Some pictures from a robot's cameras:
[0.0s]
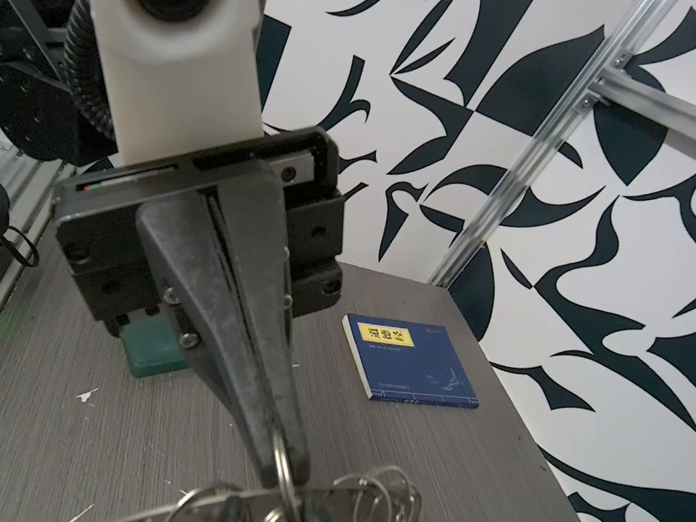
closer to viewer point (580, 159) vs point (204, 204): Point (204, 204)
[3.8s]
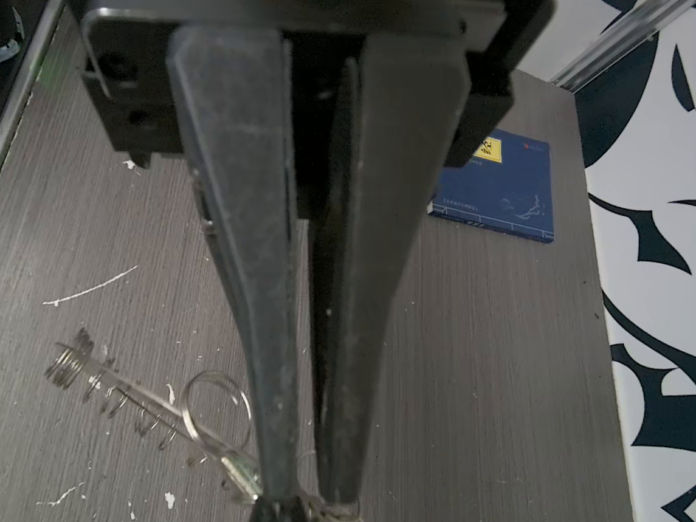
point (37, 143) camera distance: 32.9 cm
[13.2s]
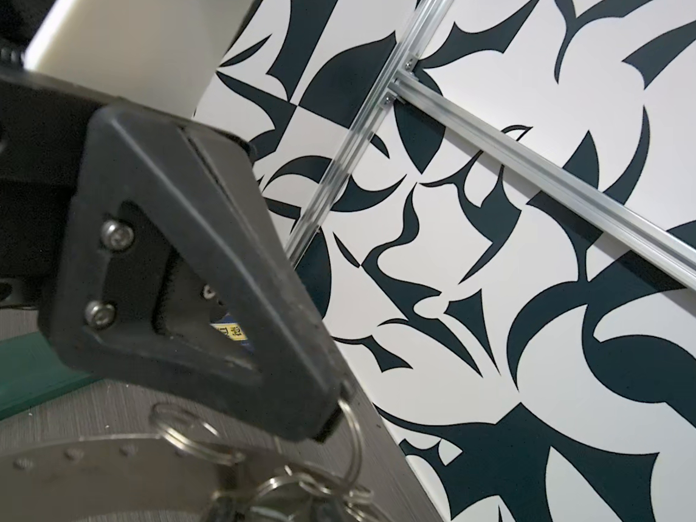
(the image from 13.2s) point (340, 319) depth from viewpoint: 80.4 cm
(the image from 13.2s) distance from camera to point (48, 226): 9.5 cm
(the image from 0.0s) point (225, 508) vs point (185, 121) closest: Point (225, 508)
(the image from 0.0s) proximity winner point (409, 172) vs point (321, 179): Point (321, 179)
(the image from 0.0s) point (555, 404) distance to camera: 66.8 cm
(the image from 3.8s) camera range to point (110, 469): 28.0 cm
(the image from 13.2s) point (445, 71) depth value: 71.5 cm
